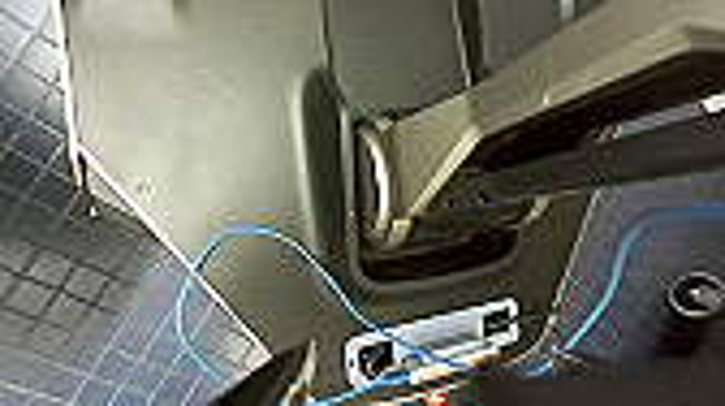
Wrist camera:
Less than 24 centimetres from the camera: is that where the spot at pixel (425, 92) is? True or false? False
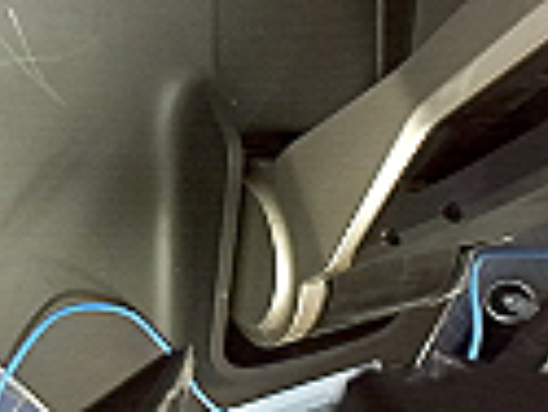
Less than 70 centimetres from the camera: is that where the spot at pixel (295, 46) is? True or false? True
